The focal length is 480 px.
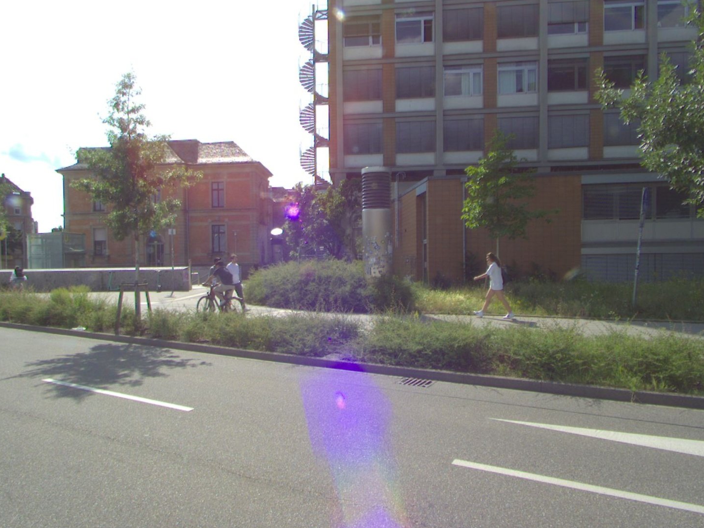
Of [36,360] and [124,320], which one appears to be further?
[124,320]

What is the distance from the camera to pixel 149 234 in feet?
39.0

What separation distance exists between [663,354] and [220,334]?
7274mm

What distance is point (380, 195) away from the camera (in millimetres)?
14988

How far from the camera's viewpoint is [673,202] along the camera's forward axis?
2117 cm

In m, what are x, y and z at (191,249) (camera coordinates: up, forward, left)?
(1.41, 46.02, 15.85)

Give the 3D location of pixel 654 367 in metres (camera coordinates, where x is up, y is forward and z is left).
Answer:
(-1.28, 6.48, -3.85)

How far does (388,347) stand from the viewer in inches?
307

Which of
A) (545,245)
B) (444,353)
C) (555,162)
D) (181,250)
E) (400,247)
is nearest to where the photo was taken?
(444,353)

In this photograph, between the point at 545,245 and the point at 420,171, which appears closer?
the point at 545,245

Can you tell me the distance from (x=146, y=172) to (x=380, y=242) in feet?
23.0

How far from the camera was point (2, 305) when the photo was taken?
14.5 m

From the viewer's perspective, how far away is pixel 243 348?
898 centimetres

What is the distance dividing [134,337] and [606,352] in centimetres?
898

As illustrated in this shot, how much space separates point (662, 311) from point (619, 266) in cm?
992

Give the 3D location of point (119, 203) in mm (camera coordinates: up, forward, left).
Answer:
(1434, 11362, 5722)

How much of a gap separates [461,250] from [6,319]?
17.5 m

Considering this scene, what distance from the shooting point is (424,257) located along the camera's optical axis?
2414 centimetres

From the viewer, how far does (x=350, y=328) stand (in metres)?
9.45

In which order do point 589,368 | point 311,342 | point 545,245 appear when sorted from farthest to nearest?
point 545,245 > point 311,342 > point 589,368

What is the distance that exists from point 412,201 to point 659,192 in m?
10.5

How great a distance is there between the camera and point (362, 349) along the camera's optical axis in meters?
8.11
